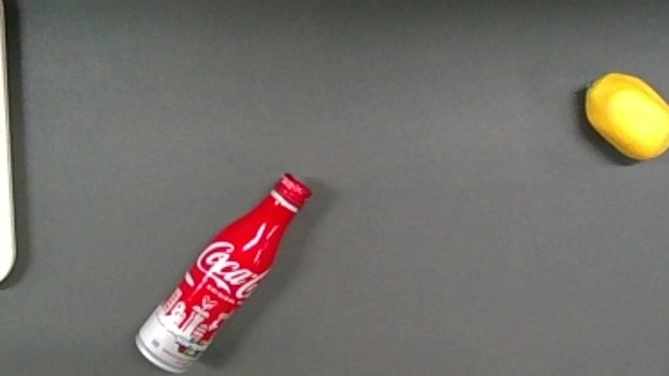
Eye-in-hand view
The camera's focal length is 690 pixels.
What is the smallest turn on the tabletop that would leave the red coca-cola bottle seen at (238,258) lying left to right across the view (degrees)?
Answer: 50°
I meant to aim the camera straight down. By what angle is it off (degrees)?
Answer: 4°
